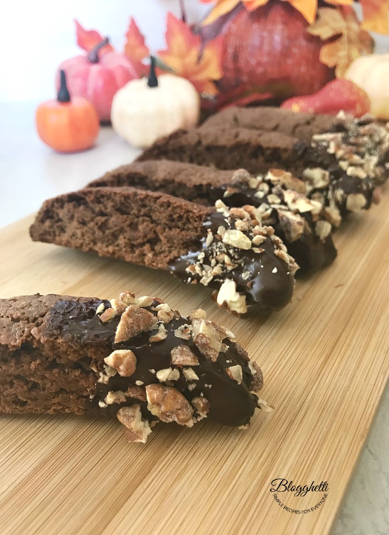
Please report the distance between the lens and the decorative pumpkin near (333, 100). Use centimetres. The camera is 54.1 cm from the decorative pumpkin near (333, 100).
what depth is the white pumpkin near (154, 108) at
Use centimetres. I'd estimate 54.2 cm.
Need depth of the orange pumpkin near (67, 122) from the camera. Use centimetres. Depth: 51.2 cm.
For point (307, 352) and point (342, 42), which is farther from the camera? That's point (342, 42).
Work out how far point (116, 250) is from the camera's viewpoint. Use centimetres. Somewhere near 40.6 cm.
